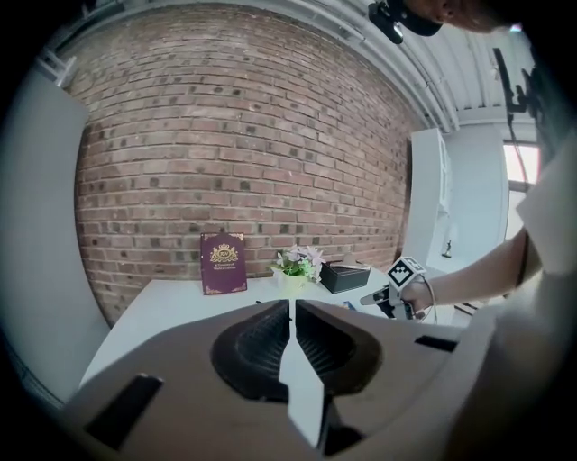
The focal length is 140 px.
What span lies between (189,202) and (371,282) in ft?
2.99

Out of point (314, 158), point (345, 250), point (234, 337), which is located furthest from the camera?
point (345, 250)

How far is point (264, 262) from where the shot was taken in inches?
23.98

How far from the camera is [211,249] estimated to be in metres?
0.44

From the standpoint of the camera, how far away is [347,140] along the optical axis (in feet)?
2.13

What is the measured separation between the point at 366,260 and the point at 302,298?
676mm

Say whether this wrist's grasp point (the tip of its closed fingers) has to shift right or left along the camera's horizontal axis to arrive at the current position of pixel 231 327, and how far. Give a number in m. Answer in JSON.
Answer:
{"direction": "left", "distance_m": 0.040}

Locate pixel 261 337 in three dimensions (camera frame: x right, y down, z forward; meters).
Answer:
(-0.018, 0.063, 0.068)

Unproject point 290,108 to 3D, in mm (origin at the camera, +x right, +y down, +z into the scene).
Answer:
(-5, -576, 498)

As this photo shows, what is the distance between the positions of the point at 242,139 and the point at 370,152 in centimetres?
77.0

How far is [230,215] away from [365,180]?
796 mm

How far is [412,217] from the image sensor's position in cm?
93.2

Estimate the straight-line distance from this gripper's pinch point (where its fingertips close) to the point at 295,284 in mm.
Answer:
413

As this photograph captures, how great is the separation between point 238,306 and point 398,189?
135.5cm

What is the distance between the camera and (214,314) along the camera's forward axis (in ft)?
1.13

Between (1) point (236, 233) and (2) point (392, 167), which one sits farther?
(2) point (392, 167)

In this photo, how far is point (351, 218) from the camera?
2.516ft

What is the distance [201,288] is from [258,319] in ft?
1.75

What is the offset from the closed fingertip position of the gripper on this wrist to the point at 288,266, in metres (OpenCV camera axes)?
(-0.019, 0.078, 0.389)

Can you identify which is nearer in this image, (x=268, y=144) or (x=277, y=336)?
(x=277, y=336)

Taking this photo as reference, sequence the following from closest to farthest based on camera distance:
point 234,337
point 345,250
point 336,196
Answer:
1. point 234,337
2. point 336,196
3. point 345,250

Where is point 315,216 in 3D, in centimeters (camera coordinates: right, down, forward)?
(11.7, -7.9, 66.6)

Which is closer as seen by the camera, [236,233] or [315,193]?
[236,233]

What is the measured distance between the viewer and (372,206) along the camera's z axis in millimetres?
831

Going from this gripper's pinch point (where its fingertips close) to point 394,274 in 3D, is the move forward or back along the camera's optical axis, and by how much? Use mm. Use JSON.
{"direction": "forward", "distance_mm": 176}

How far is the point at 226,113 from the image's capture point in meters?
0.41

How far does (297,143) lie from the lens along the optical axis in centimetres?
55.1
